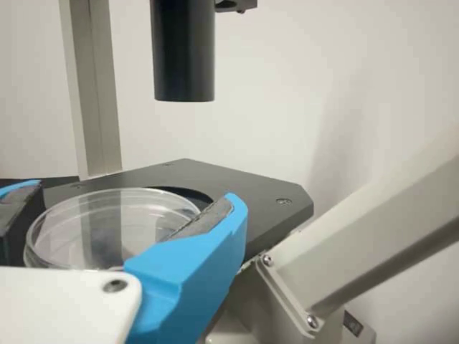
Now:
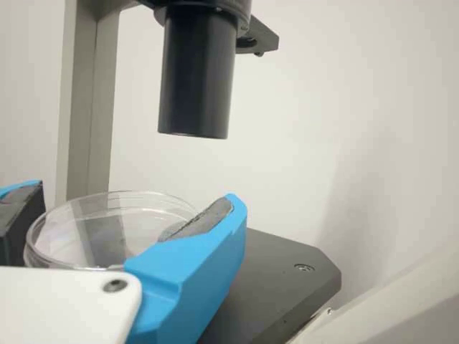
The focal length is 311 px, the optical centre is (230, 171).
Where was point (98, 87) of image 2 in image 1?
[105, 103]
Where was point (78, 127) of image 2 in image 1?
[91, 138]
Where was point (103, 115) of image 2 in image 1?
[111, 126]
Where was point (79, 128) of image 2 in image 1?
[92, 139]
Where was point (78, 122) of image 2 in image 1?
[91, 134]
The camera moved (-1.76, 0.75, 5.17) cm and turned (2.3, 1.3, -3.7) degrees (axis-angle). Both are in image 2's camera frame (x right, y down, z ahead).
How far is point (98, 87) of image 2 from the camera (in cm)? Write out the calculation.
Same point in image 1: (105, 103)
Lens distortion: small
Corrected for the turn = (105, 103) rotated by (-2.3, -1.3, 3.7) degrees = (102, 107)
Shift in y = 107 - 87 = 20 px
Pixels from centre = 107 - 171 = -64 px
Depth = (focal length * move down - pixels from centre * move ahead) / shift = (311 * 0.75 - (-64) * 5.17) / 20 = (233.25 - (-330.88)) / 20 = 564.13 / 20 = 28.2 cm
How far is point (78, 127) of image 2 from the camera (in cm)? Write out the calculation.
Same point in image 1: (91, 138)
Lens distortion: small
Corrected for the turn = (91, 138) rotated by (-2.3, -1.3, 3.7) degrees = (85, 141)
Shift in y = 141 - 127 = 14 px
Pixels from centre = 141 - 171 = -30 px
Depth = (focal length * move down - pixels from centre * move ahead) / shift = (311 * 0.75 - (-30) * 5.17) / 14 = (233.25 - (-155.1)) / 14 = 388.35 / 14 = 27.7 cm
